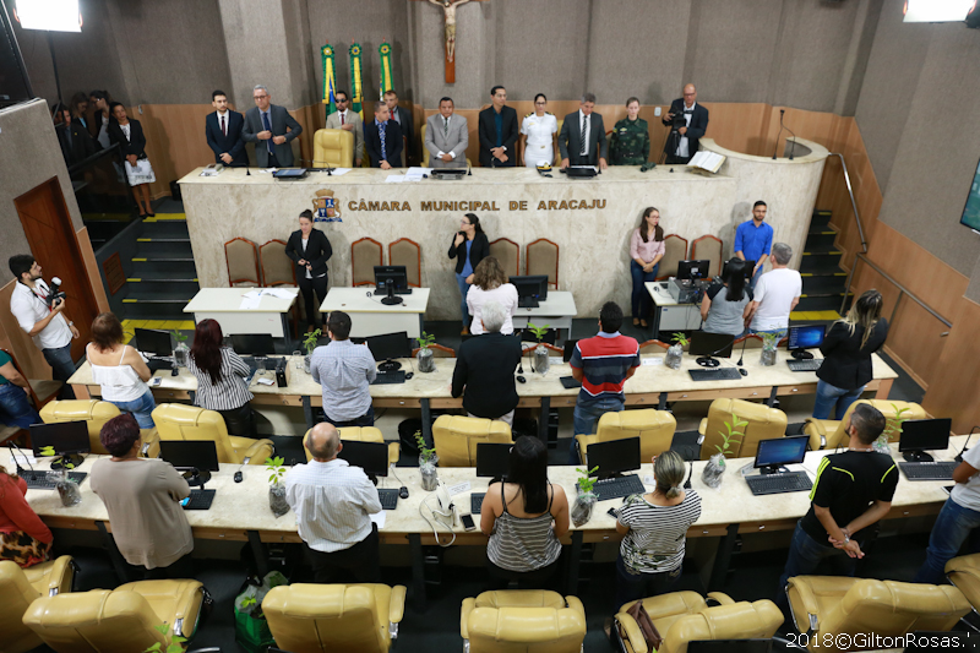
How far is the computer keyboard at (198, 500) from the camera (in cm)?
437.5
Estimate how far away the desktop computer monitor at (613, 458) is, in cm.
441.0
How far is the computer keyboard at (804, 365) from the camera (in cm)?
600.4
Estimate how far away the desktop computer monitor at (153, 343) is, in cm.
588.3
